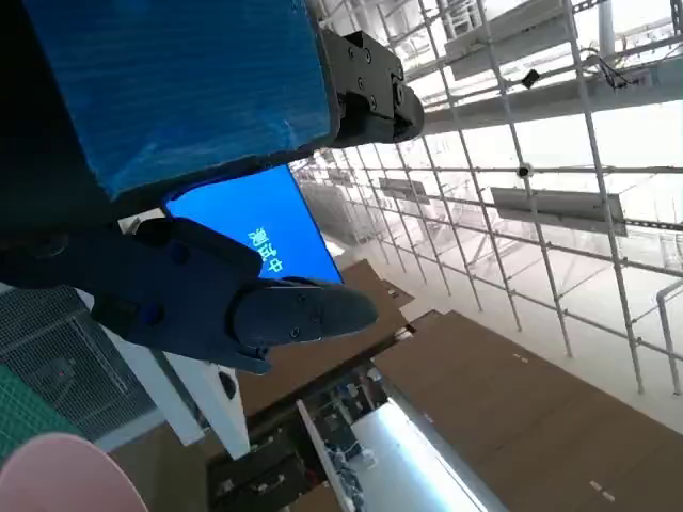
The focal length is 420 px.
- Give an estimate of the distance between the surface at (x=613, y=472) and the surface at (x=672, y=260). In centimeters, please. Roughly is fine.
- 148 centimeters.
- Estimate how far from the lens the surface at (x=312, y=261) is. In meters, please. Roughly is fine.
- 1.18 meters.
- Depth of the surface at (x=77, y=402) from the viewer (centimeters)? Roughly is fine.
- 109 centimeters.
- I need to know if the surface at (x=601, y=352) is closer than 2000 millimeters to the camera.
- No.
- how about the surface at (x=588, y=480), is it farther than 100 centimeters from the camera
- Yes.
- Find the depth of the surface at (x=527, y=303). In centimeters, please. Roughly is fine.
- 386 centimeters.
